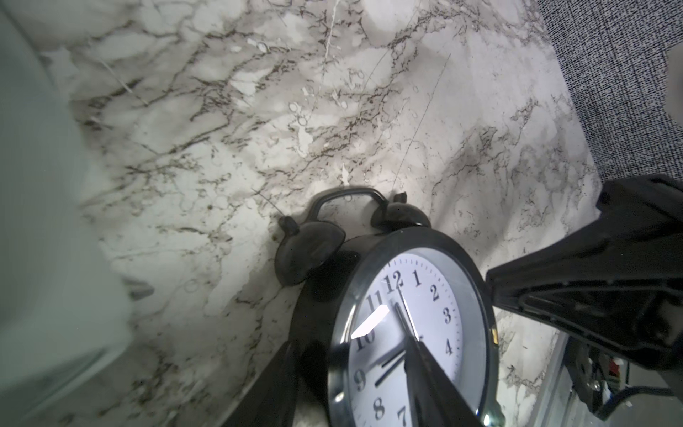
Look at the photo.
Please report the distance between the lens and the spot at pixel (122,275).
Roughly 8.1 cm.
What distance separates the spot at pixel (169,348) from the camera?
Roughly 8.5 cm.
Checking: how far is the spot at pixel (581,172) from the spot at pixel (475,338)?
Roughly 41.2 cm.
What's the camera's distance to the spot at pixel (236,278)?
Roughly 9.9 cm.
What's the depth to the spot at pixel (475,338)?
Roughly 12.2 cm.
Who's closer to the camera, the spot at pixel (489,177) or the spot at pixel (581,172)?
The spot at pixel (489,177).
